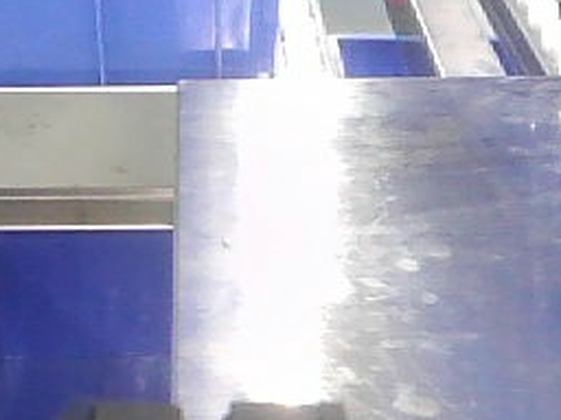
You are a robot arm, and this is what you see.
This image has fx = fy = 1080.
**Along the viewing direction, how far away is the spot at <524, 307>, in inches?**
approx. 15.6 inches

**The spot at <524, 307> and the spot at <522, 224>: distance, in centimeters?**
approx. 6.3 centimeters

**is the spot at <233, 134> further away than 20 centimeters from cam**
yes

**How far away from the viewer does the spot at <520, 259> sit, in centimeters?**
approx. 42.6 centimeters

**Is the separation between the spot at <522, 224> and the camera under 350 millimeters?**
no

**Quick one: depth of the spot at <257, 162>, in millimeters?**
approx. 492 millimeters

